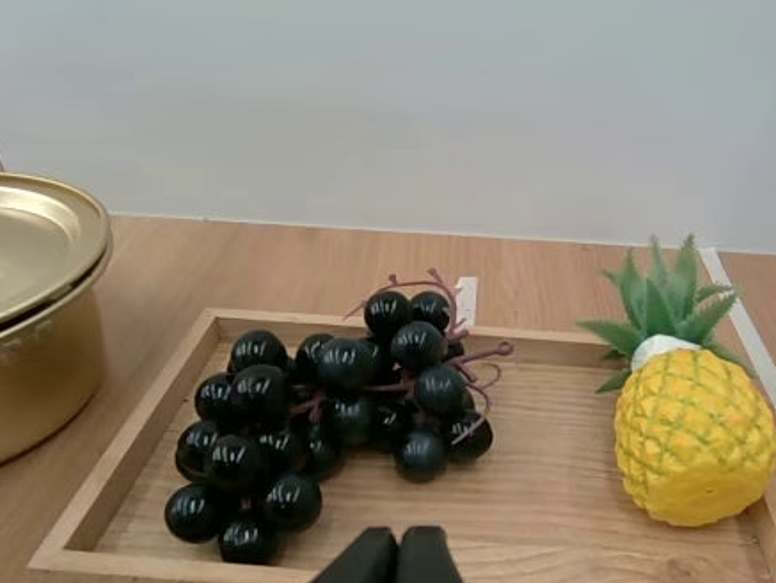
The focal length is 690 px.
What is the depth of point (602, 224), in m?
0.471
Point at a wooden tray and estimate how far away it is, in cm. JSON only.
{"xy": [572, 571], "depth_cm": 24.8}
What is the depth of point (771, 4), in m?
0.387
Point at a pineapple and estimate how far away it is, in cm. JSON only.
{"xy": [695, 427], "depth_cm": 23.4}
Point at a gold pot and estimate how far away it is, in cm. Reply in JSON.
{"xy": [11, 251], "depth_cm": 28.9}
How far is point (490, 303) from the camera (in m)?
0.408
